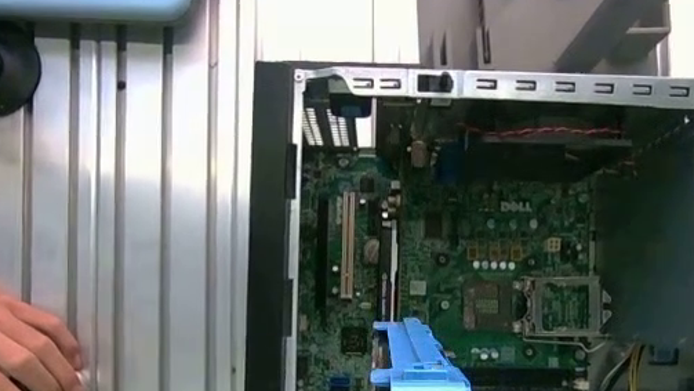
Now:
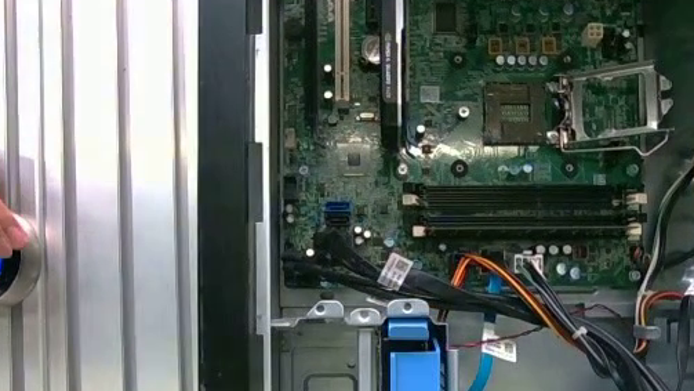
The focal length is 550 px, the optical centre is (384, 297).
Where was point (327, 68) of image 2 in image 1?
[335, 266]
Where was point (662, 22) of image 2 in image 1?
[608, 242]
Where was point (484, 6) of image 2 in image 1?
[465, 216]
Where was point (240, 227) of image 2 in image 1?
out of view
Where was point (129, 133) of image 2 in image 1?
[168, 303]
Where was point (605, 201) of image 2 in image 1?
[556, 382]
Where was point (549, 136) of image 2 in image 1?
[514, 325]
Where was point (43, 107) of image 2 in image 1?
[98, 278]
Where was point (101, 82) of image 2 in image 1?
[146, 259]
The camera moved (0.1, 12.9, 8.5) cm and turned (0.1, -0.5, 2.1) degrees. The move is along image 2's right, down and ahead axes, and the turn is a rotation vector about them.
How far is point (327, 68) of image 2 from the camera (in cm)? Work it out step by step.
Match in image 1: (335, 266)
Lens distortion: small
With the camera's turn undone = (335, 266) rotated by (-0.1, 0.5, -2.1) degrees = (339, 269)
Parallax in y = 269 − 68 = 201 px
Pixels from centre = 269 − 297 = -28 px
Depth = (focal length × move down − pixels from centre × move ahead) ÷ parallax = (550 × 12.9 − (-28) × 8.5) ÷ 201 = (7095 − (-238)) ÷ 201 = 7333 ÷ 201 = 36.5 cm
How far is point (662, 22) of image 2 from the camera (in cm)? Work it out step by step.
Match in image 1: (608, 242)
Lens distortion: small
With the camera's turn undone = (608, 242) rotated by (-0.1, 0.5, -2.1) degrees = (611, 234)
Parallax in y = 234 − 22 = 212 px
Pixels from centre = 234 − 297 = -63 px
Depth = (focal length × move down − pixels from centre × move ahead) ÷ parallax = (550 × 12.9 − (-63) × 8.5) ÷ 212 = (7095 − (-535.5)) ÷ 212 = 7630.5 ÷ 212 = 36.0 cm
